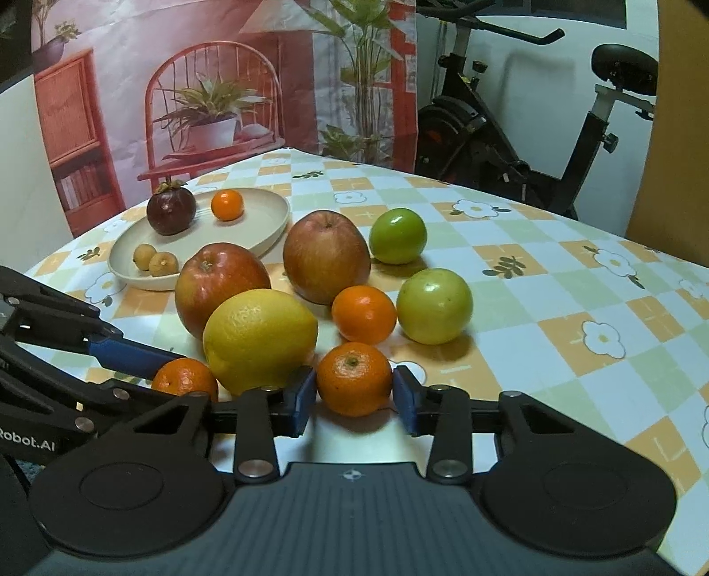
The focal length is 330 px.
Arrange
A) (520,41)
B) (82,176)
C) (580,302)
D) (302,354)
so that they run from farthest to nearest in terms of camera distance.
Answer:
(520,41) > (82,176) > (580,302) > (302,354)

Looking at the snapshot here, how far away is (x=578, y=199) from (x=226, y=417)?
1298 mm

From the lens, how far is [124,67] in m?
0.580

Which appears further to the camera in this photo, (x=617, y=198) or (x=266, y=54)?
(x=617, y=198)

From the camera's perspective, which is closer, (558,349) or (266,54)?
(558,349)

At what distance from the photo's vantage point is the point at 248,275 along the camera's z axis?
19.3 centimetres

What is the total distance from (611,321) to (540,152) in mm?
1147

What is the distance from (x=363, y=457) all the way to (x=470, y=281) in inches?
6.65

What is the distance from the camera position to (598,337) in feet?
0.638

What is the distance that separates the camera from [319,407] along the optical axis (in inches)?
6.66

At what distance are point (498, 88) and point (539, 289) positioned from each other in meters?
1.299

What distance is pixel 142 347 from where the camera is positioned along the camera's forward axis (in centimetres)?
15.0

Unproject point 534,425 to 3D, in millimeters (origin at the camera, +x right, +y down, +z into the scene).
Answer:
(51, 37, 76)

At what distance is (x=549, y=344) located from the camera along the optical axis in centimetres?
19.5

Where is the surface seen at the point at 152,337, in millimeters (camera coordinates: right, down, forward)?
(-148, 34, 214)

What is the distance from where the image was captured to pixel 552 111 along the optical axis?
93.1cm

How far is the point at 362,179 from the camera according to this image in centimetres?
46.0

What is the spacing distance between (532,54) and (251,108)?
105.4cm

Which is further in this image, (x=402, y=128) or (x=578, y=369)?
(x=402, y=128)

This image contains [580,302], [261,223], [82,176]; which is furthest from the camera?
[82,176]

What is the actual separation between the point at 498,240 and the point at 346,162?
0.328 meters

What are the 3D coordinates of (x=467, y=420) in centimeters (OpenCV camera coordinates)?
(3.0, 3.3, 7.8)

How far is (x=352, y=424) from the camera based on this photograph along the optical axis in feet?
0.528
